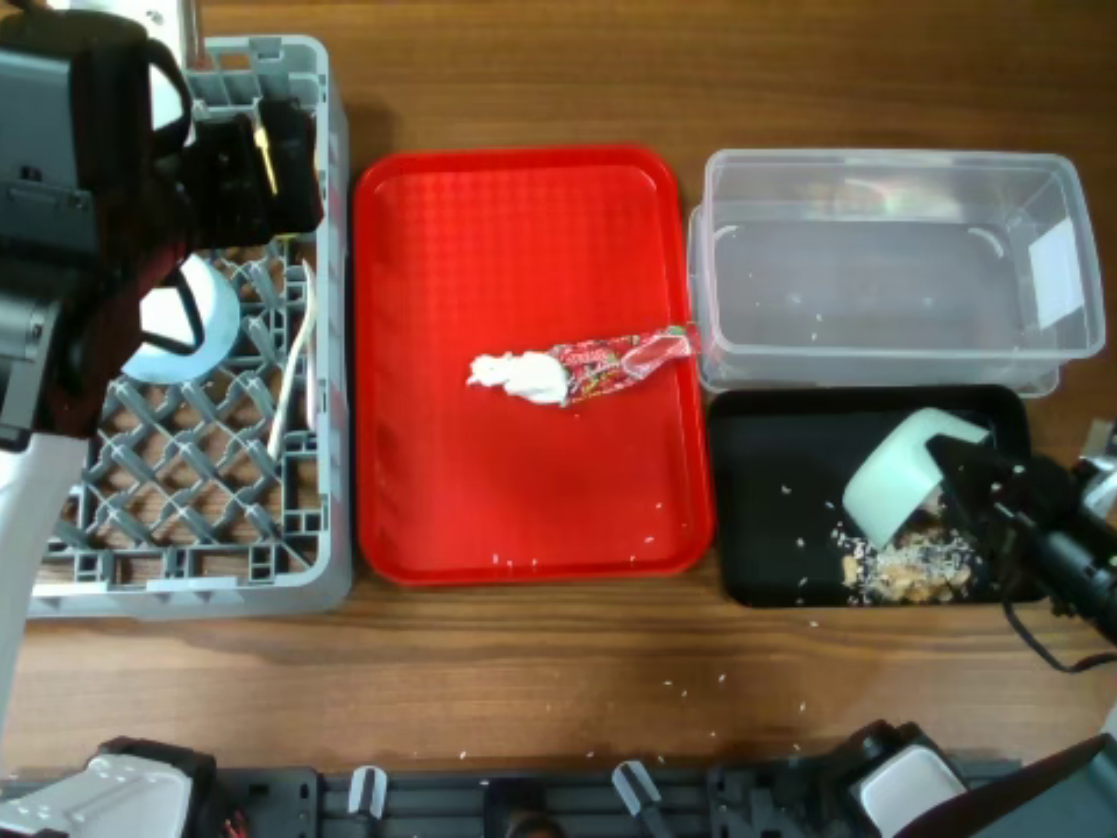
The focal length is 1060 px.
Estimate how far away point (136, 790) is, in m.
0.62
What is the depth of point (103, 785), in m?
0.62
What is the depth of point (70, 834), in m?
0.52
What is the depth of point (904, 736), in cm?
70.7
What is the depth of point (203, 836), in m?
0.71
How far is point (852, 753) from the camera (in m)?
0.72
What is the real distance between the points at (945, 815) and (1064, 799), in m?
0.07
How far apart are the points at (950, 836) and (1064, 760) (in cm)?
5.7
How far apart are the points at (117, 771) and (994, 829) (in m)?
0.48
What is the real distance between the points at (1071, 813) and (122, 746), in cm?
54.9
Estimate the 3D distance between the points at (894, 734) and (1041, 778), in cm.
29.1
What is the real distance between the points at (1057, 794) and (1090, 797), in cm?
1.1
